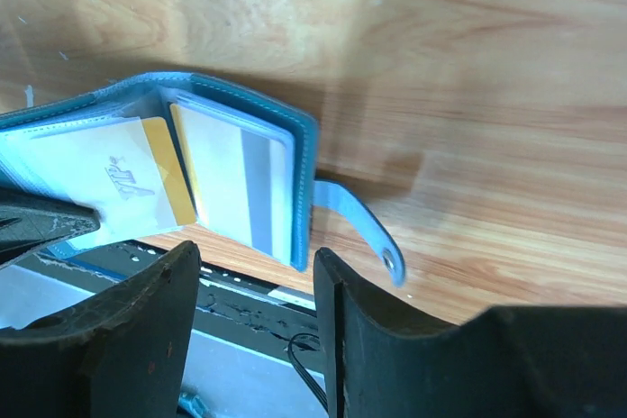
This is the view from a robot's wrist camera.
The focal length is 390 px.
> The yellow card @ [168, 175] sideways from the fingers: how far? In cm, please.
Centering the tool tip on the yellow card @ [168, 175] calls for a sideways translation of 4.3 centimeters to the left.
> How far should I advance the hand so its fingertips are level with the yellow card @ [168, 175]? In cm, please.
Counting only the direction the gripper points, the yellow card @ [168, 175] is ahead of the jaw tips by 4.7 centimeters.
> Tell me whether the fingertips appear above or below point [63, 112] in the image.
In the image, the fingertips are below point [63, 112].
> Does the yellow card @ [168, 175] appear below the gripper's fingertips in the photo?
No.
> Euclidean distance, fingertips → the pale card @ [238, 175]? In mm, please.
The Euclidean distance from the gripper fingertips to the pale card @ [238, 175] is 38 millimeters.
